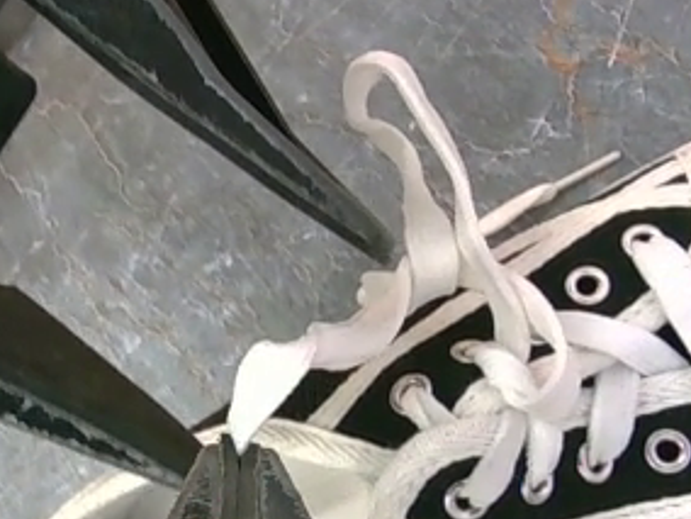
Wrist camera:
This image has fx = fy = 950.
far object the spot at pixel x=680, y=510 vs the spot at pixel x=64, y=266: spot at pixel x=64, y=266
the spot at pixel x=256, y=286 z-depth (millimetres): 297
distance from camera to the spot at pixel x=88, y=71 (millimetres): 352
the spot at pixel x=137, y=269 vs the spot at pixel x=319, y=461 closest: spot at pixel x=319, y=461
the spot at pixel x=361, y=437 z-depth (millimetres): 185
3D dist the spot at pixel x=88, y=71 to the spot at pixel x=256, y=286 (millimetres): 117
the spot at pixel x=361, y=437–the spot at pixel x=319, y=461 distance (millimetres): 10
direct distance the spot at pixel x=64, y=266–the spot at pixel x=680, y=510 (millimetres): 221
